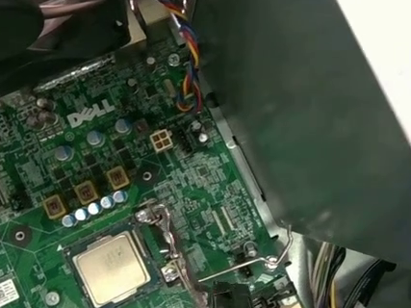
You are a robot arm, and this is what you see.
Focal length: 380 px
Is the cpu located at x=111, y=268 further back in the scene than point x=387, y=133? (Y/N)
Y.

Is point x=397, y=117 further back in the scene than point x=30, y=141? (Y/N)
N.

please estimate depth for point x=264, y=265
About 22.2 centimeters.

